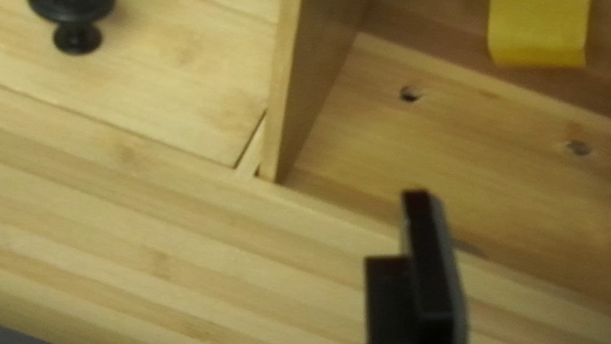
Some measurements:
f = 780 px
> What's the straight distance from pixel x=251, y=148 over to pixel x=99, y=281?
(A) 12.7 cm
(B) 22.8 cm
A
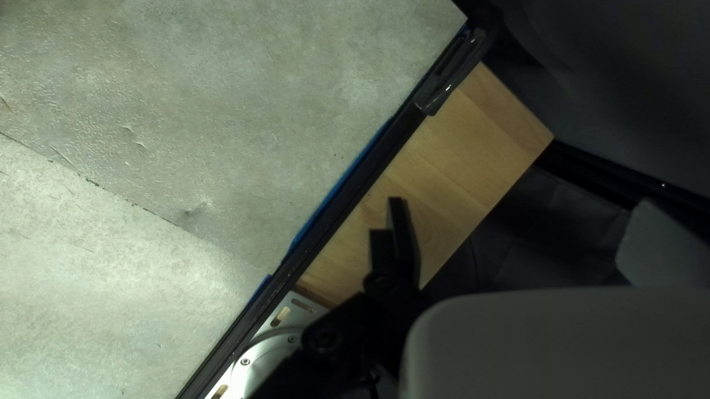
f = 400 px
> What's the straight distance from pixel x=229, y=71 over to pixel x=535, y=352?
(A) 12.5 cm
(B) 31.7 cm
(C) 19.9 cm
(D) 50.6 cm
B
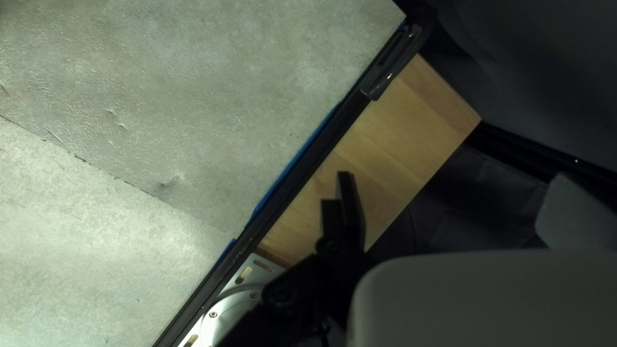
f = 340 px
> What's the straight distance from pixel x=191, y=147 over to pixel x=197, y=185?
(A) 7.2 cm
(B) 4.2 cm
B
